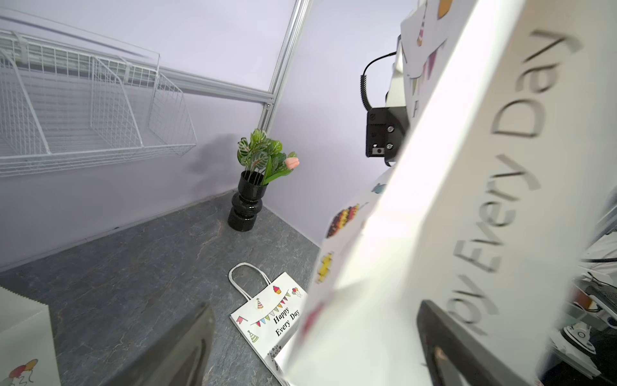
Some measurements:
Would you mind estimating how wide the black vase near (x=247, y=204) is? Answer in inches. It's about 3.9 in across.
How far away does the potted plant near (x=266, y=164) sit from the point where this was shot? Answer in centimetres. It's 67.9 cm away.
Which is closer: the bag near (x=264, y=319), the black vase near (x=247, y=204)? the bag
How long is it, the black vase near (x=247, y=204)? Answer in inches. 7.7 in.
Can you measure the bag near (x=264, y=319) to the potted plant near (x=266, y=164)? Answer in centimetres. 40.2 cm or so.
